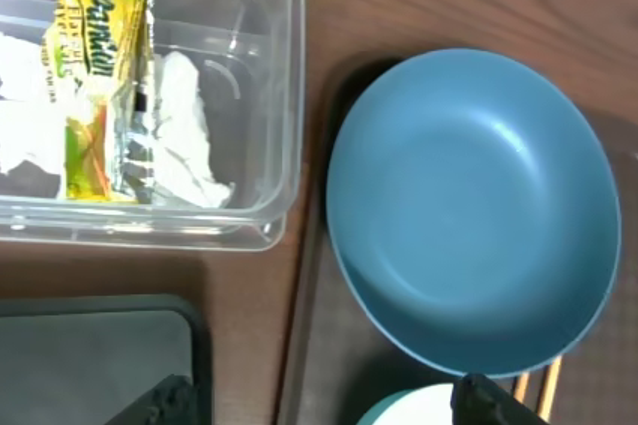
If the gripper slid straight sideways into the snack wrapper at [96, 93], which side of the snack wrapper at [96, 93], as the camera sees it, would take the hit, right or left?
right

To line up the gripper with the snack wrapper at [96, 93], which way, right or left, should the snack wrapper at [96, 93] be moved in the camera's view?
right

